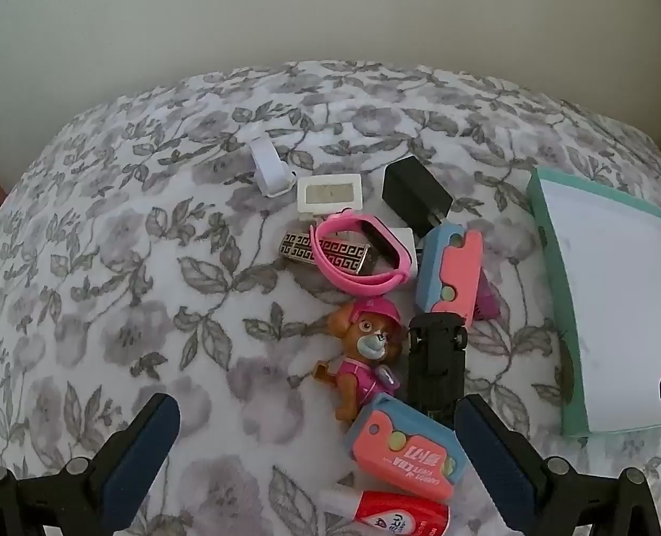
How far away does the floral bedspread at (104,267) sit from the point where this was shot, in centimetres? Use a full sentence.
The range from the camera to the floral bedspread at (104,267) is 26.8 centimetres.
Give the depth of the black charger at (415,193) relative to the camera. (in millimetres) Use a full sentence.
The distance between the lens and the black charger at (415,193) is 229 millimetres.
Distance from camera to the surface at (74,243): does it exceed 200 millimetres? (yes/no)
Yes.
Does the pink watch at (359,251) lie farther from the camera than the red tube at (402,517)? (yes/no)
Yes.
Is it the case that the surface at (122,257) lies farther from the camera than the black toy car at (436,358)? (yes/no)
Yes.
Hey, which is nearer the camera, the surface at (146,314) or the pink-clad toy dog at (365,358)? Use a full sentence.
In this photo, of the surface at (146,314) and the pink-clad toy dog at (365,358), the one closer to the camera is the pink-clad toy dog at (365,358).
